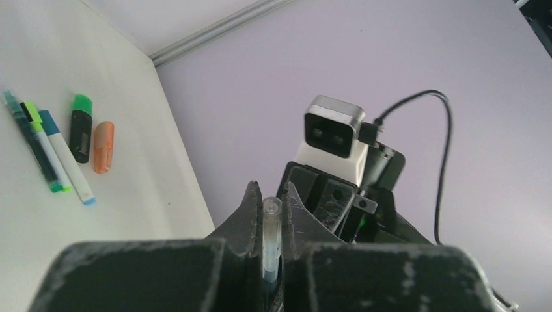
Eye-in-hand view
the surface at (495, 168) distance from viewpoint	68.1 centimetres
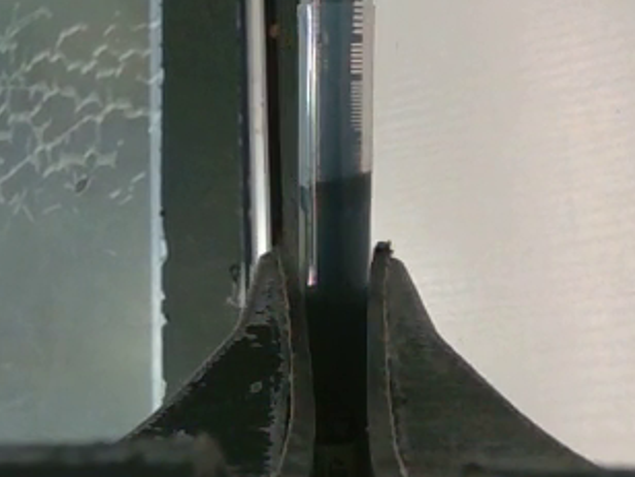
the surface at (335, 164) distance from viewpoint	11.3 centimetres
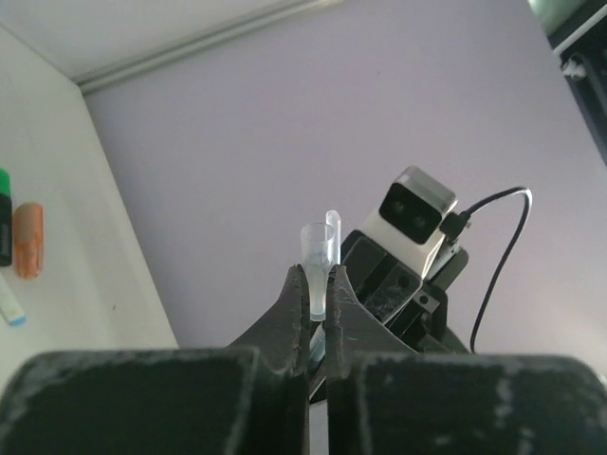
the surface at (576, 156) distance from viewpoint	82.4 centimetres
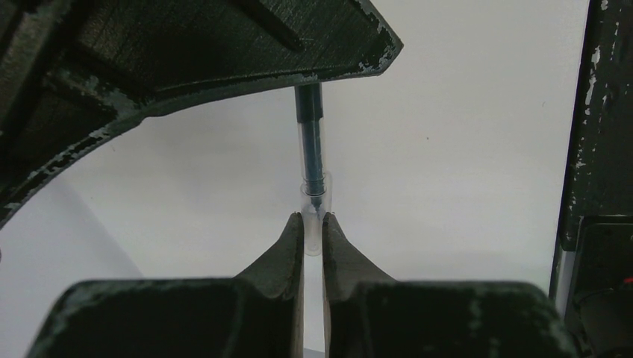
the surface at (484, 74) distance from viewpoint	23.5 centimetres
